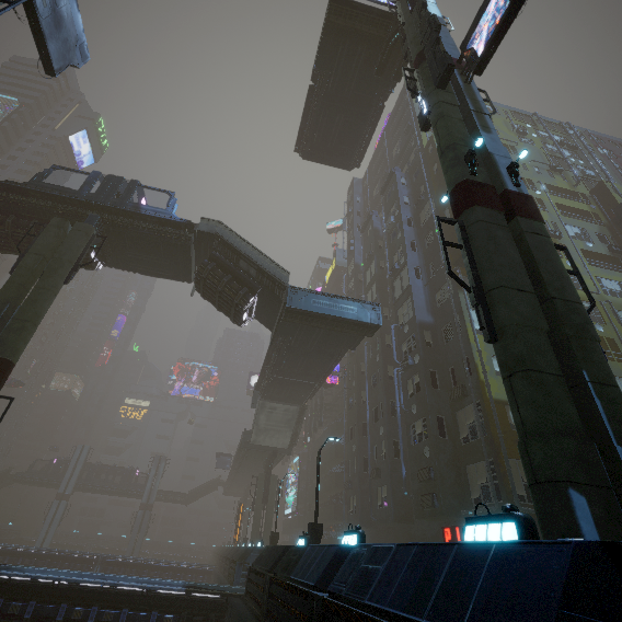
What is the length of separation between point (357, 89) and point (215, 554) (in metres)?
68.4

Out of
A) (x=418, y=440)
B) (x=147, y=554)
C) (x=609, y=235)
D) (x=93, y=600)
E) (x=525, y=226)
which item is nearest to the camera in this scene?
(x=525, y=226)

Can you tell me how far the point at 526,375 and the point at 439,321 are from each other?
19593 mm

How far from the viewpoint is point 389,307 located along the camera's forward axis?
1318 inches

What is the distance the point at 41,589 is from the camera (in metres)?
15.8

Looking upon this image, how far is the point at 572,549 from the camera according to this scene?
2.96 m

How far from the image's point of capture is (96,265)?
74.7ft

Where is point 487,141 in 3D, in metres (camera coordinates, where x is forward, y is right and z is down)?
(11.08, 5.52, -5.33)

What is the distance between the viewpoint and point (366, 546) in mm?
6510

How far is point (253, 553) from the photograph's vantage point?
73.5 ft

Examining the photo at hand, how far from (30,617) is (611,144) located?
227 ft

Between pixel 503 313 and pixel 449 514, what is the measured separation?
16.0 m

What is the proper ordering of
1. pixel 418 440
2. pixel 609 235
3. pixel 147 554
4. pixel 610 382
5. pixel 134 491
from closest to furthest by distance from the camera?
pixel 610 382 < pixel 418 440 < pixel 609 235 < pixel 134 491 < pixel 147 554

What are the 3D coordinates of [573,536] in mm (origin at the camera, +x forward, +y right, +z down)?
(5011, 3522, 3024)

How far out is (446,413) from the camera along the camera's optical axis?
2192 cm

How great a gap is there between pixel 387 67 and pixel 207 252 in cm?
1760

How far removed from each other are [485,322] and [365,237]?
3591cm

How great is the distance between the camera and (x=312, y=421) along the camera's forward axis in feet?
160

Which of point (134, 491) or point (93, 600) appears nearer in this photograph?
point (93, 600)

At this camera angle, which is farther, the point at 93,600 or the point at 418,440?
the point at 418,440

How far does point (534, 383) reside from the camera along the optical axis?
6.21 metres

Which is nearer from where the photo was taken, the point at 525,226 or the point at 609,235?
the point at 525,226

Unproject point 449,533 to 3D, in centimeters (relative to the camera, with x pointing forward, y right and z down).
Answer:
(1980, 744, 1202)
